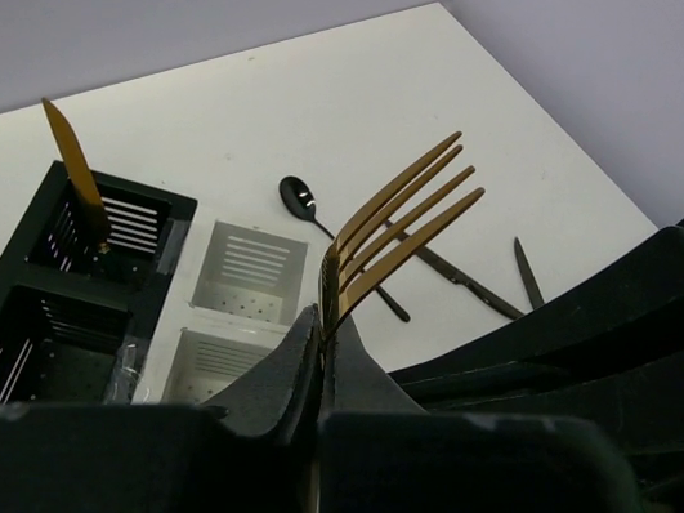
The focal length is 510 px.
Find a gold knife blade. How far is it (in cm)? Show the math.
Position in the image: (70, 148)
Edges: (53, 104), (106, 241)
Size in pixels = sqrt((106 - 53)^2 + (241 - 104)^2) = 147 px
True size ≈ 10.5 cm
Distance = focal length * true size / size in pixels = 510 * 10.5 / 147 = 36.4 cm
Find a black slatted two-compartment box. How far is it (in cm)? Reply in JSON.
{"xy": [56, 331], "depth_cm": 38.9}
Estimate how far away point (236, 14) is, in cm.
61.3
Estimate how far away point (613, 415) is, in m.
0.119
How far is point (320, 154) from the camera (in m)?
0.625
